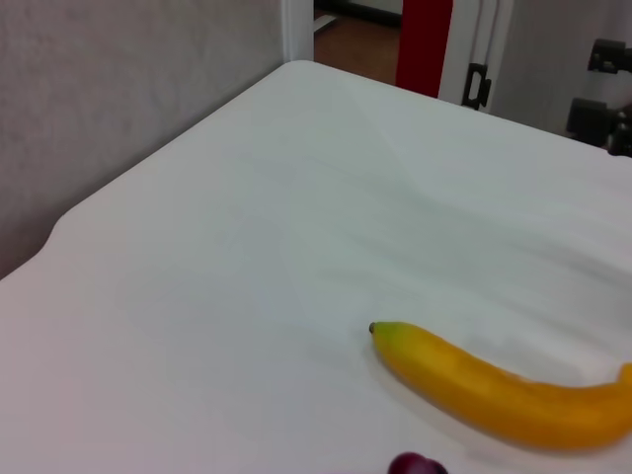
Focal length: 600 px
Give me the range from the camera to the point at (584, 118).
0.412 m
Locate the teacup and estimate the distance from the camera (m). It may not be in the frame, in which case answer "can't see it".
can't see it
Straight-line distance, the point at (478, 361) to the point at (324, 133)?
0.351 m
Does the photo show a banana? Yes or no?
yes
